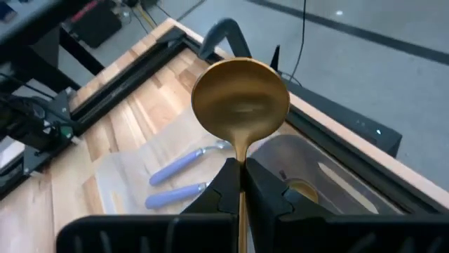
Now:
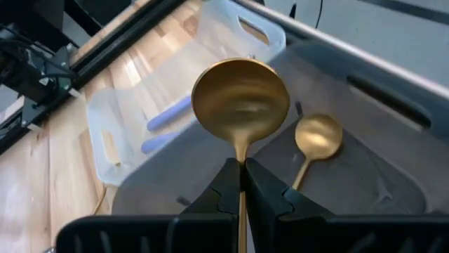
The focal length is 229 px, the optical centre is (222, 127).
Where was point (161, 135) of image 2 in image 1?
[163, 191]
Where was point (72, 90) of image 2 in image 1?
[74, 138]
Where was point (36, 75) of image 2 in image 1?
[40, 125]
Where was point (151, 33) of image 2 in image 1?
[149, 83]
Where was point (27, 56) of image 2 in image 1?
[33, 109]
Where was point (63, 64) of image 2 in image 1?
[64, 110]
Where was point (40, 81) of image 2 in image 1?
[43, 130]
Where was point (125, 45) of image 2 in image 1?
[124, 94]
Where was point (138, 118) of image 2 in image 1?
[140, 170]
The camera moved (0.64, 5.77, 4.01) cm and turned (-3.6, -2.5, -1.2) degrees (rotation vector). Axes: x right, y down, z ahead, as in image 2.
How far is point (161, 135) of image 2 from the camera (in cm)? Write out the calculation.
Same point in image 1: (163, 191)
Lens distortion: small
Corrected for the turn = (163, 191) rotated by (3.6, 2.5, 1.2) degrees = (173, 174)
Parallax in y = 174 - 135 = 39 px
Pixels from centre = 174 - 127 = 47 px
Depth = (focal length · move down - pixels from centre · move ahead) / parallax = (229 · 5.77 - 47 · 4.01) / 39 = (1321.33 - 188.47) / 39 = 1132.86 / 39 = 29.0 cm
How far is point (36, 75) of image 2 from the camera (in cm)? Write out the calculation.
Same point in image 1: (40, 125)
Lens distortion: small
Corrected for the turn = (40, 125) rotated by (3.6, 2.5, 1.2) degrees = (55, 107)
Parallax in y = 107 - 75 = 32 px
Pixels from centre = 107 - 127 = -20 px
Depth = (focal length · move down - pixels from centre · move ahead) / parallax = (229 · 5.77 - (-20) · 4.01) / 32 = (1321.33 - (-80.2)) / 32 = 1401.53 / 32 = 43.8 cm
